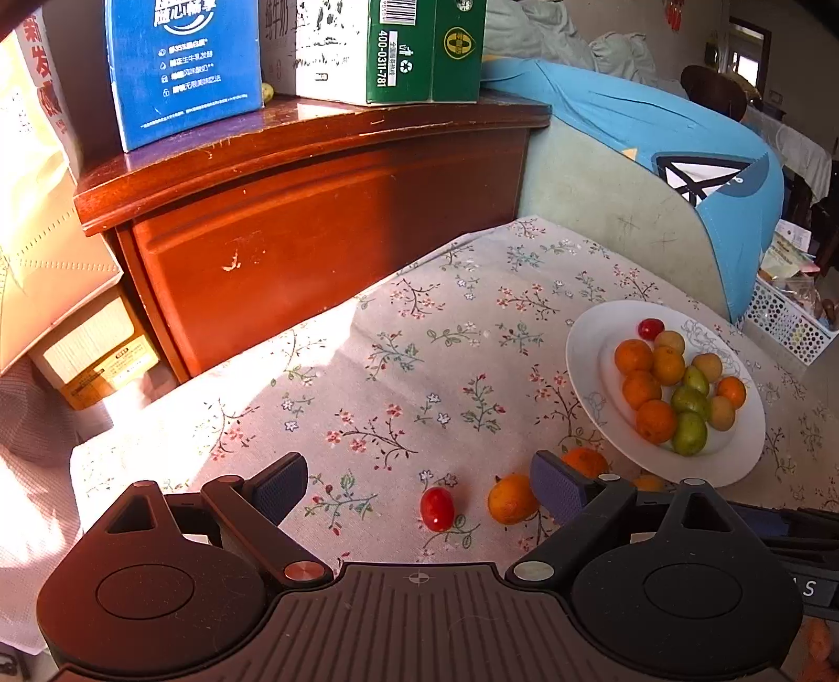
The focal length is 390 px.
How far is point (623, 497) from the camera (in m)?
0.082
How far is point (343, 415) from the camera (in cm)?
26.5
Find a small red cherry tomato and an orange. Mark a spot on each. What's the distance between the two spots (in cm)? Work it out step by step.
Small red cherry tomato: pixel (435, 503), depth ~ 20.7 cm
Orange: pixel (633, 353), depth ~ 27.6 cm
Gap across the image ~ 18.0 cm
Depth gap = 27.6 - 20.7 = 6.9 cm
Total distance = sqrt(gap across the image**2 + depth gap**2) = sqrt(18.0**2 + 6.9**2) = 19.3 cm
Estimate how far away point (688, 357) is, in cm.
31.0
